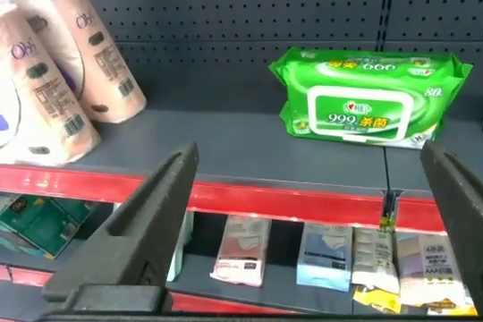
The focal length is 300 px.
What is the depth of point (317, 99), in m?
0.34
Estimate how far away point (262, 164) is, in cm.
37.3
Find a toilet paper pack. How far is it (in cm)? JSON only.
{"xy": [325, 255], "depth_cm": 67.1}
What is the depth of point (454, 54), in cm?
48.3
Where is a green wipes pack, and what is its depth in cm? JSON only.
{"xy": [370, 97], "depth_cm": 32.2}
